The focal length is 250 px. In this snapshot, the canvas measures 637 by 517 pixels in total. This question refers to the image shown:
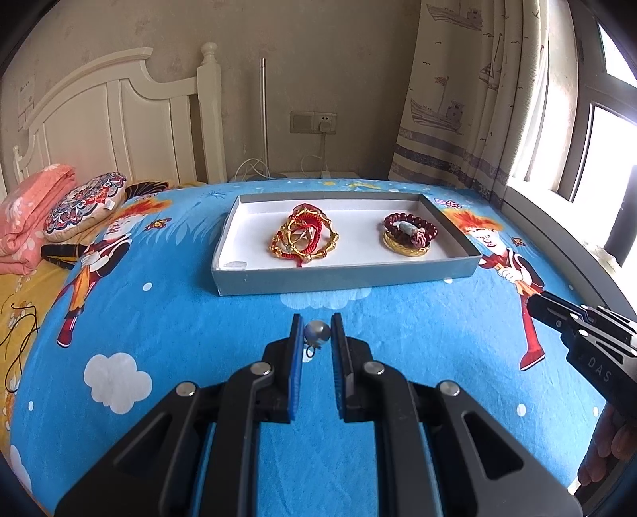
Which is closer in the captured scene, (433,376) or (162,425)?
(162,425)

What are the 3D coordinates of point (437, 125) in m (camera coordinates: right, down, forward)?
(0.348, -0.396, 0.567)

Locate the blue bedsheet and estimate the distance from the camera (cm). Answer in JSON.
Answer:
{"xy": [179, 318], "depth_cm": 20.2}

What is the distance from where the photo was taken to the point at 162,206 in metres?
0.36

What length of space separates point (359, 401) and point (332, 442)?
99mm

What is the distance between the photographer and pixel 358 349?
9.0cm

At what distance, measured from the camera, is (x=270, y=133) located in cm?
84.3

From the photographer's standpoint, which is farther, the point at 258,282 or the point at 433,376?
the point at 258,282

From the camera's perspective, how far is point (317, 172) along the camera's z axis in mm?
938

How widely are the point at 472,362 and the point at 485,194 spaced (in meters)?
0.48

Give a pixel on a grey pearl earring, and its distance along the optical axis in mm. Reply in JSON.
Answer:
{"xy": [317, 332], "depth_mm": 118}

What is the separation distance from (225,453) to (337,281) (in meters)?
0.20

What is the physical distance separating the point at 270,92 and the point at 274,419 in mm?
971

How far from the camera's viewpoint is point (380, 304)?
22.8 cm

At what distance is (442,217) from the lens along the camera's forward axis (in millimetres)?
319

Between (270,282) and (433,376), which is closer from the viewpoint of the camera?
(433,376)

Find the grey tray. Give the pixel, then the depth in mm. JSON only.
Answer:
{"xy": [342, 275], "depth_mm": 226}

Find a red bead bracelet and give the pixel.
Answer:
(410,231)

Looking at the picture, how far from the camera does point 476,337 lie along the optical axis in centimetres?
19.3

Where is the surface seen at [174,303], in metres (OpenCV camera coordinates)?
(-0.144, 0.042, 0.216)

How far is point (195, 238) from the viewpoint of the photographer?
30.3 centimetres
